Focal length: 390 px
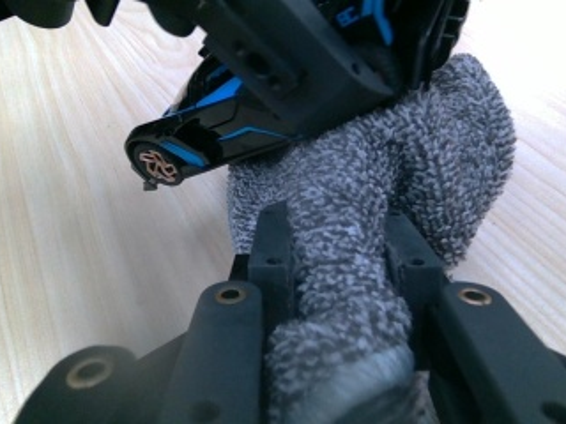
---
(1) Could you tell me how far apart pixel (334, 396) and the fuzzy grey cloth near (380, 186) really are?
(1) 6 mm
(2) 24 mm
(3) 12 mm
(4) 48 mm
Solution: 4
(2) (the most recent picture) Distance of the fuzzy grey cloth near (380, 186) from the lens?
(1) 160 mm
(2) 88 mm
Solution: 2
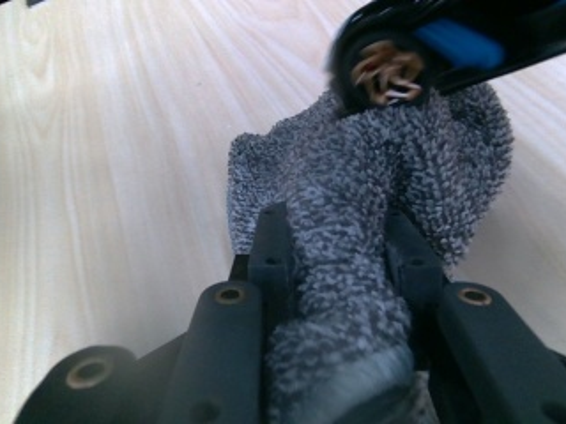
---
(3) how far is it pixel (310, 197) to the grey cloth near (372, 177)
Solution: 15 mm
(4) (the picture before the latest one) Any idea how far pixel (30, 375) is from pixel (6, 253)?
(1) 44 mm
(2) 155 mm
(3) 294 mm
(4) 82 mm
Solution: 4
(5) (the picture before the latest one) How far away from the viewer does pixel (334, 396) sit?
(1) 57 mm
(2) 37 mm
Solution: 1
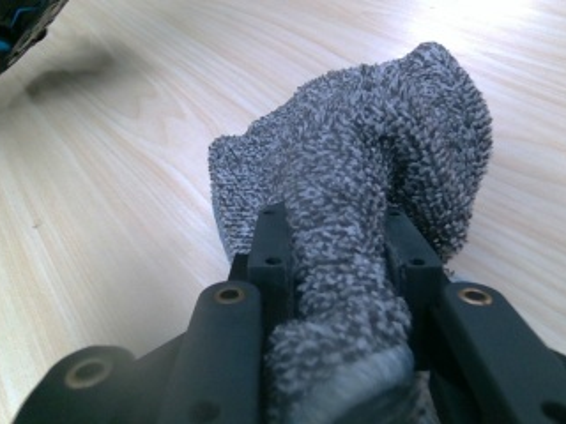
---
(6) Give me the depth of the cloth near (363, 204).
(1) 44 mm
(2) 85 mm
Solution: 2
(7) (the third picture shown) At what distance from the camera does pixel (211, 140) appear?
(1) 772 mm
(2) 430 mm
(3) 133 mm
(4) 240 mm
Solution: 4
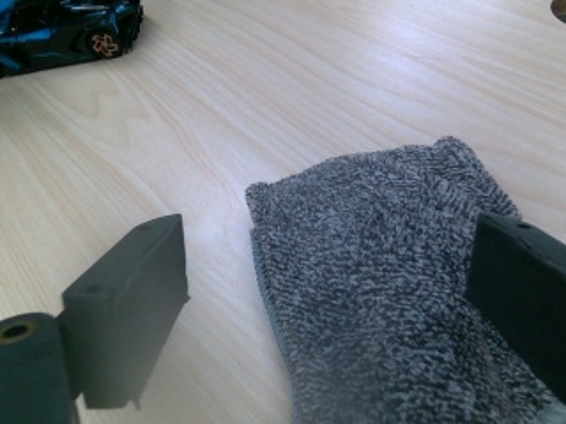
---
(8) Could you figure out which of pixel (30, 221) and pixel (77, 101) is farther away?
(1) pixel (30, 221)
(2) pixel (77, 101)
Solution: 2
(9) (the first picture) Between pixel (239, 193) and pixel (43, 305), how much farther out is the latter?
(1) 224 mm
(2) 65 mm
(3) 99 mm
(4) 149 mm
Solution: 2
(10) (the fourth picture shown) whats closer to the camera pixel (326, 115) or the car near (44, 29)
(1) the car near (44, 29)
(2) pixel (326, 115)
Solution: 2
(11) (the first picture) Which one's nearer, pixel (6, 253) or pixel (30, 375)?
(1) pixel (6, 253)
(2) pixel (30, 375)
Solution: 2
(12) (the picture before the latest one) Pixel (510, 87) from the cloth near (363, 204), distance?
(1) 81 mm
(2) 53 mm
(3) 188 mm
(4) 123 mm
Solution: 3
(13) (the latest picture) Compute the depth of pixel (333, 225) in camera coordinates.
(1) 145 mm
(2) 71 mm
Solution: 1
